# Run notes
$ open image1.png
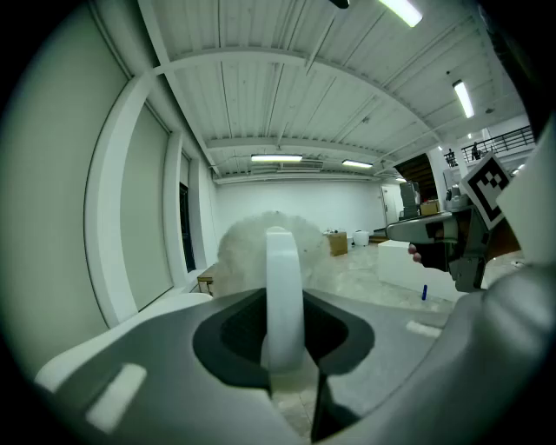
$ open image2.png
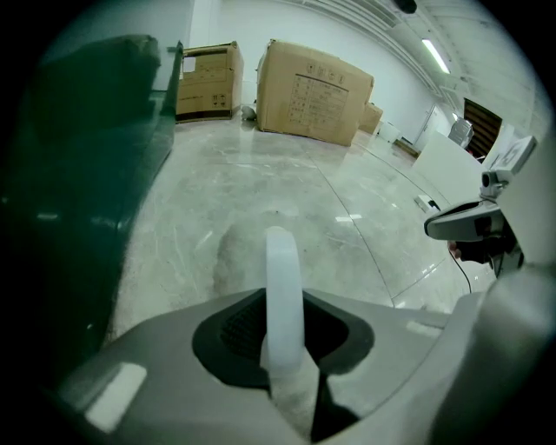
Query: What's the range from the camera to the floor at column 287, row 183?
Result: 1.0 ft.
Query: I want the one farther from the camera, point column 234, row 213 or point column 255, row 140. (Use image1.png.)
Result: Point column 234, row 213.
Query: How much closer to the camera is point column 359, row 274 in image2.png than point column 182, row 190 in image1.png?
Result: 5.6 ft.
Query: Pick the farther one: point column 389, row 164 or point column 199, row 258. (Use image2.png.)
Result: Point column 389, row 164.
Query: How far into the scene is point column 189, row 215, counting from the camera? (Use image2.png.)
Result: 0.7 ft.
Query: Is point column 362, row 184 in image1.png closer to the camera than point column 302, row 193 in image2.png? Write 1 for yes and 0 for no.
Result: 0
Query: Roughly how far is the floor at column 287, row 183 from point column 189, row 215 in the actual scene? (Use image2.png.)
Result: 0.7 ft.
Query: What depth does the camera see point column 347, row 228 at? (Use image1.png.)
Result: 13.6 ft.
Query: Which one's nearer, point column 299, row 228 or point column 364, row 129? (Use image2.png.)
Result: Point column 299, row 228.
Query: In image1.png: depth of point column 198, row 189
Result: 6.9 ft.
